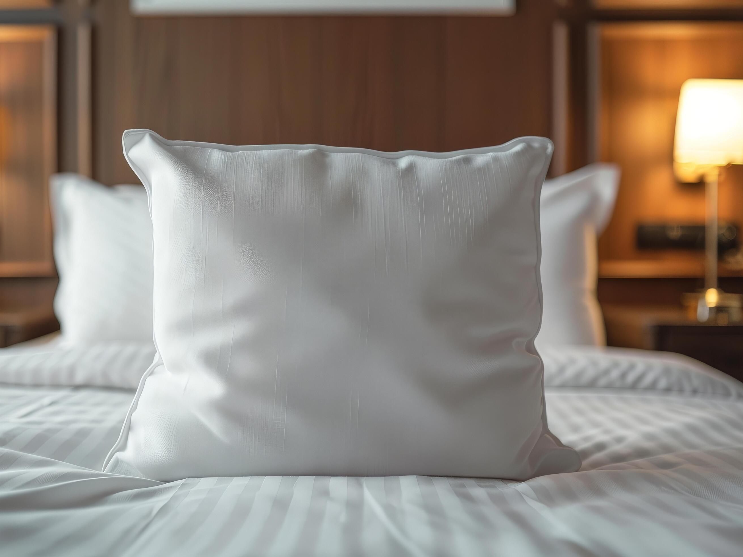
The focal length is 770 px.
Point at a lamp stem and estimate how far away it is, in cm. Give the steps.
Pixel: (711, 227)
Endpoints: (710, 288), (712, 167)
Apparent size = √((712 − 710)² + (288 − 167)²) = 121 px
Physical size ≈ 30.7 cm
Distance from the camera = focal length × physical size / apparent size = 770 × 30.7 / 121 = 195.4 cm
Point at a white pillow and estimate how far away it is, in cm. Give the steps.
Pixel: (340, 314)
Endpoints: (157, 310), (539, 318)
Apparent size = √((539 − 157)² + (318 − 310)²) = 382 px
Physical size ≈ 43.2 cm
Distance from the camera = focal length × physical size / apparent size = 770 × 43.2 / 382 = 87.1 cm
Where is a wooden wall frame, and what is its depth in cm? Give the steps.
Pixel: (648, 137)
Endpoints: (672, 22), (694, 277)
Apparent size = √((694 − 672)² + (277 − 22)²) = 256 px
Physical size ≈ 68.5 cm
Distance from the camera = focal length × physical size / apparent size = 770 × 68.5 / 256 = 206.0 cm
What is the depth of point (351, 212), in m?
0.884
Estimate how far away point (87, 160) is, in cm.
201.0
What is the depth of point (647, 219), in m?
2.069
